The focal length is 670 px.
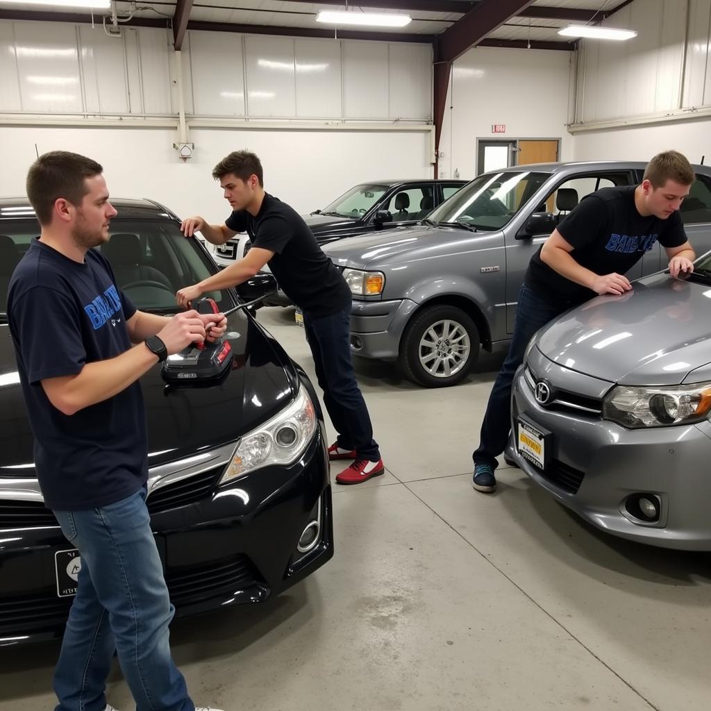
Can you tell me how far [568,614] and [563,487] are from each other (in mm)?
482

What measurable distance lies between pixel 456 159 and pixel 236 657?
13184 mm

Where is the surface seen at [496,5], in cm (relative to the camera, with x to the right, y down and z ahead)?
(237, -585, 1121)

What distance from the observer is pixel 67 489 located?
1.46m

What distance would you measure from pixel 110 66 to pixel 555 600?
38.9 feet

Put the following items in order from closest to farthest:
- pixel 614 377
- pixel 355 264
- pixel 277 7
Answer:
pixel 614 377 → pixel 355 264 → pixel 277 7

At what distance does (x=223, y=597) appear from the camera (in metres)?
2.03

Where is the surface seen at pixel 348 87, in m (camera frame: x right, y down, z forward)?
(-0.14, -5.19, 12.95)

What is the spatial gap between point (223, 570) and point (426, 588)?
93 centimetres

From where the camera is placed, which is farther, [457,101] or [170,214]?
[457,101]

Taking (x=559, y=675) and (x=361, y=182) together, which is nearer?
(x=559, y=675)

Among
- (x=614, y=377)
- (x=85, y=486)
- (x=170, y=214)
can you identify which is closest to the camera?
(x=85, y=486)

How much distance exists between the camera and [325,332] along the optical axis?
3.33 meters

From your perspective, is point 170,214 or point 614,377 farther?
point 170,214

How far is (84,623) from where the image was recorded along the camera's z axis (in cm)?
174

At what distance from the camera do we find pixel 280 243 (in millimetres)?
2994

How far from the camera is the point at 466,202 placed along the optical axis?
5.84 meters

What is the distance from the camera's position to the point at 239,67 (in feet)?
40.0

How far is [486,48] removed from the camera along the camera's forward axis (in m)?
13.9

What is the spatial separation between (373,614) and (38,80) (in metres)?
11.6

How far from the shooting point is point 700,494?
2.32 metres

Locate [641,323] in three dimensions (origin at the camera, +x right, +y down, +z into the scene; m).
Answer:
(1.19, -0.13, 2.78)

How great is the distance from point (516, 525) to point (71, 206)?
7.99ft
